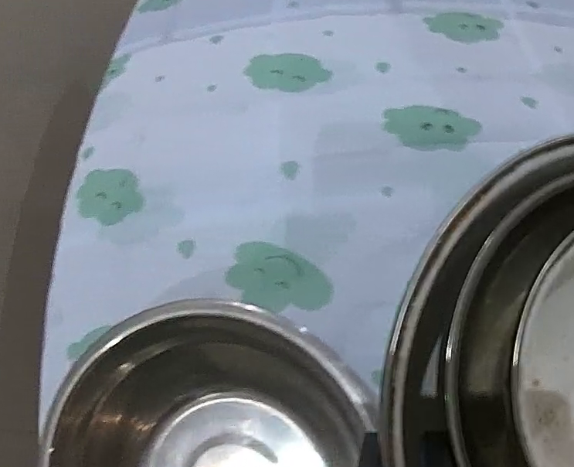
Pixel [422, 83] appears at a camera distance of 0.341 meters.
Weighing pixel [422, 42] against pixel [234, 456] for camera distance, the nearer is pixel [234, 456].
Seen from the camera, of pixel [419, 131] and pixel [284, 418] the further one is pixel [419, 131].
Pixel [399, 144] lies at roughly 0.315 meters from the camera.
